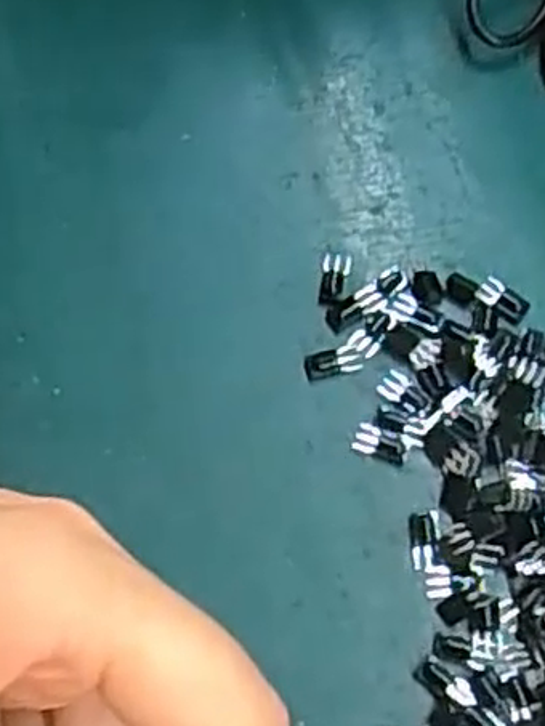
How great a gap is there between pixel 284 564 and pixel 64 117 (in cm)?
12.4

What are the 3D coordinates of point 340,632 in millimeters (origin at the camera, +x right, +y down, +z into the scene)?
(14, 55, 222)

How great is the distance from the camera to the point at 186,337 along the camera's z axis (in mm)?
246

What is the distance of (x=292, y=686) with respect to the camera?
21.9 centimetres

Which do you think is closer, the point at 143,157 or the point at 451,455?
the point at 451,455

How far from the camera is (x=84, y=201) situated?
0.260 meters

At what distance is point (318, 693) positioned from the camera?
21.8 cm

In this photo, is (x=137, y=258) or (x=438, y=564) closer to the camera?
(x=438, y=564)

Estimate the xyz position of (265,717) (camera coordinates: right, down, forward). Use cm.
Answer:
(-0.1, 5.2, 16.0)

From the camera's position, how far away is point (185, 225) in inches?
10.12

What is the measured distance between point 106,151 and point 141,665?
14.8cm

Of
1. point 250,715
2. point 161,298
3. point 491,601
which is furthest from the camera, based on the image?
point 161,298

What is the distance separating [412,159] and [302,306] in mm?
48

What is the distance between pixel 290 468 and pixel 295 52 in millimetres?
111

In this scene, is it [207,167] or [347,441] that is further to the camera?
[207,167]

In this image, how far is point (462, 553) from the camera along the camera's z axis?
224 mm

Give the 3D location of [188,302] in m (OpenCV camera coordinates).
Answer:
(-0.020, -0.014, 0.249)

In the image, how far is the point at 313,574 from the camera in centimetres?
22.6

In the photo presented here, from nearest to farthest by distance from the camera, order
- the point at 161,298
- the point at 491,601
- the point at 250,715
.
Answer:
the point at 250,715, the point at 491,601, the point at 161,298

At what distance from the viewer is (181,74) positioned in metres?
0.272

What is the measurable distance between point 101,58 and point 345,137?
0.066 meters

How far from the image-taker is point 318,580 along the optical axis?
22.6 centimetres
